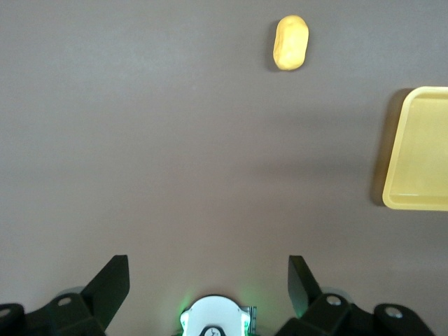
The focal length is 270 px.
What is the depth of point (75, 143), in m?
0.601
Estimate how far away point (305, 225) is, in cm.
64.7
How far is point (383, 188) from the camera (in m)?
0.614
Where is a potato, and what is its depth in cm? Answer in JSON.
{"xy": [291, 35], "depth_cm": 48.2}
